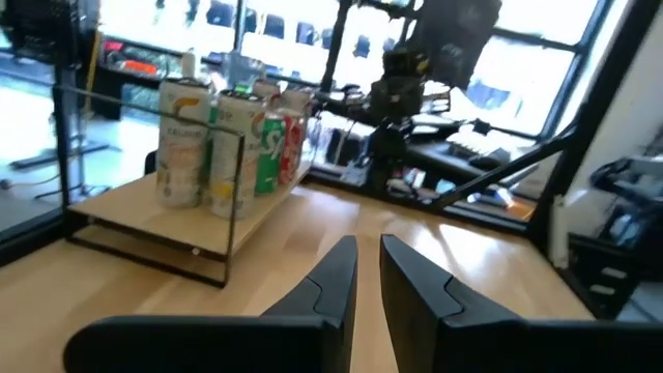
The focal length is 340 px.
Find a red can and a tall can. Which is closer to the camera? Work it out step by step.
Red can: pixel (293, 118), depth ≈ 53.9 cm
Tall can: pixel (240, 115), depth ≈ 38.2 cm
Comparison: 38.2 < 53.9
Closer to the camera: tall can
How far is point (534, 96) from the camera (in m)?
3.13
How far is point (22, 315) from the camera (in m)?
0.29
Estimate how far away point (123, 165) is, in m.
2.77
